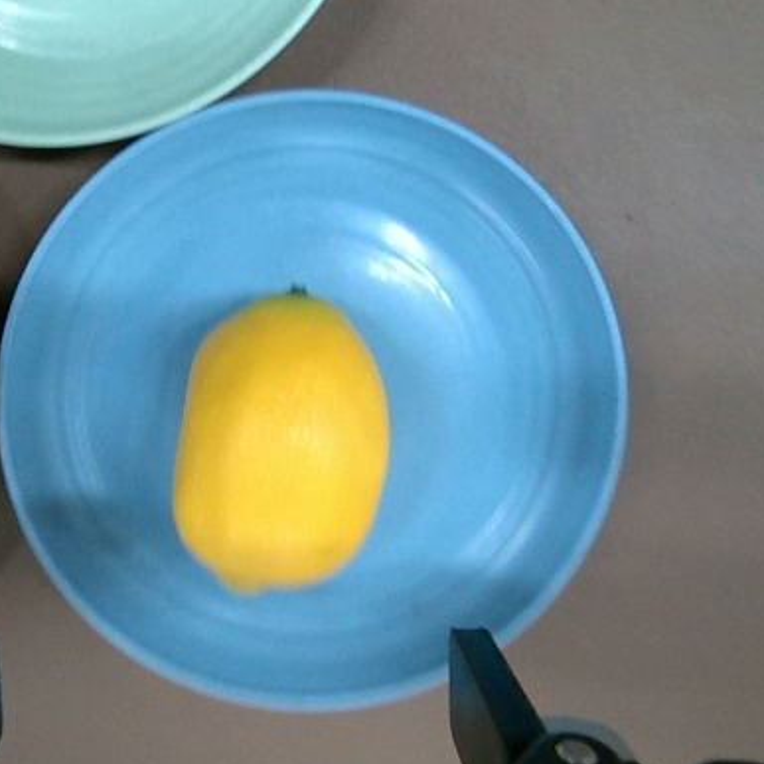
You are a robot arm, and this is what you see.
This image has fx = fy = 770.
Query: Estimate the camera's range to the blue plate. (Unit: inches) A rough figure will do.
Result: 10 inches
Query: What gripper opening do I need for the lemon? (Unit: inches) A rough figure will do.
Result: 2 inches
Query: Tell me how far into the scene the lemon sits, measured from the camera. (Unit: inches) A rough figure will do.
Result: 8 inches
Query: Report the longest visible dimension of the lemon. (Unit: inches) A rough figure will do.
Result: 3 inches
